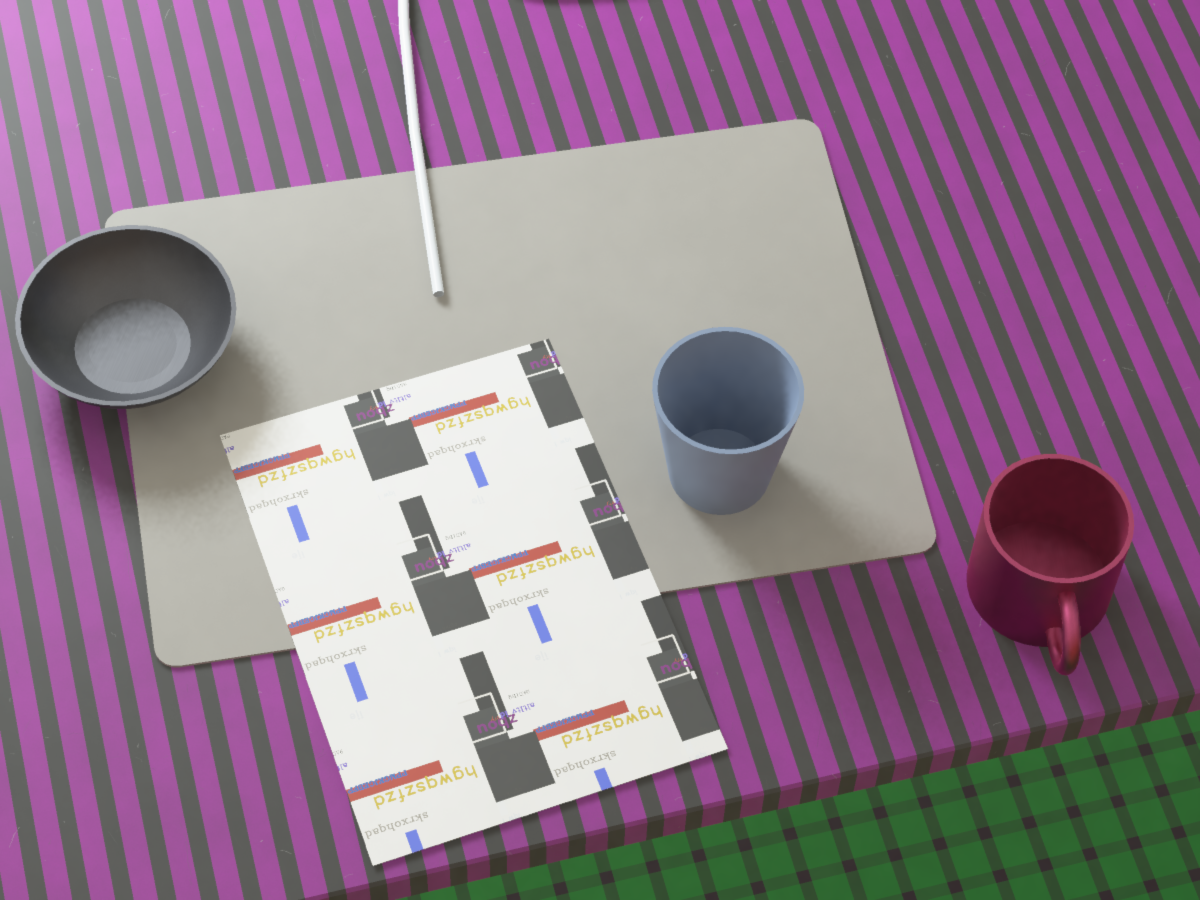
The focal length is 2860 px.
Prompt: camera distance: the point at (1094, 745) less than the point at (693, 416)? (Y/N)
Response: N

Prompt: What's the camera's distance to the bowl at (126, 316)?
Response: 1.76 meters

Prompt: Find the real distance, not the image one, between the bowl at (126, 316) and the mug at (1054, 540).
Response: 0.58 meters

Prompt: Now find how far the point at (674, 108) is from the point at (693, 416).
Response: 0.25 meters

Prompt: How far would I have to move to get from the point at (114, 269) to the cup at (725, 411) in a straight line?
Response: 0.39 meters

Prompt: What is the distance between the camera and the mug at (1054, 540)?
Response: 1.69 meters

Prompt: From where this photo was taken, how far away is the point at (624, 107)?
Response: 1.86 meters

